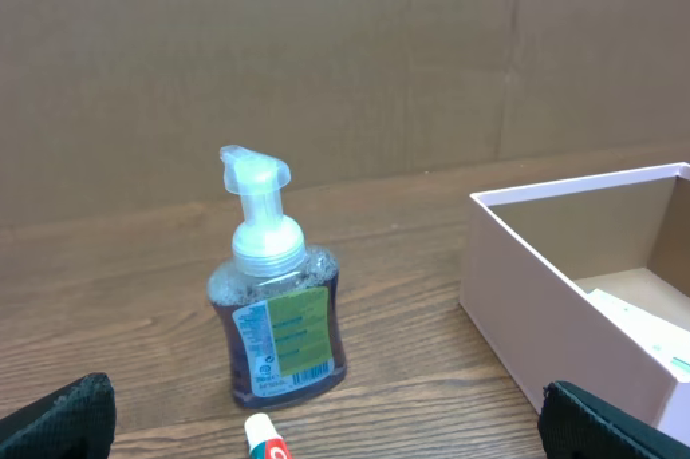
**Question:** If the photo were a map with north at the top, would the toothpaste tube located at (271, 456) be north of the soap pump bottle located at (271, 287)?
**Answer:** No

**Question:** Would you disagree or agree with calling it a mistake to say the toothpaste cap located at (259, 428) is left of the gripper from the camera's view?
**Answer:** Disagree

**Question:** After applying np.flipud to the image, which would appear lower, the toothpaste tube or the soap pump bottle located at (271, 287)?
**Answer:** The soap pump bottle

